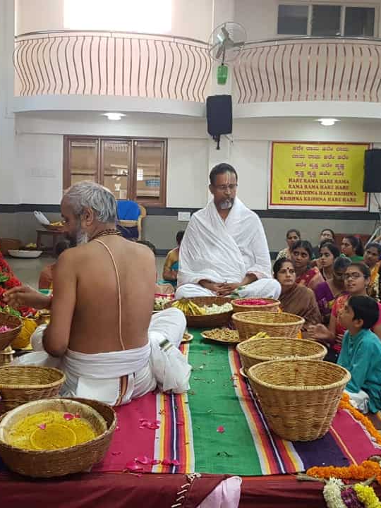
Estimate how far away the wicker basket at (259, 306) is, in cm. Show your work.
Edges: (232, 306), (280, 304)
Physical size: about 32.0 cm
Size in the image = sqrt((280 - 232)^2 + (306 - 304)^2) = 48 px
Focal length: about 630 px
Depth = focal length * physical size / size in the image = 630 * 32.0 / 48 = 420.0 cm
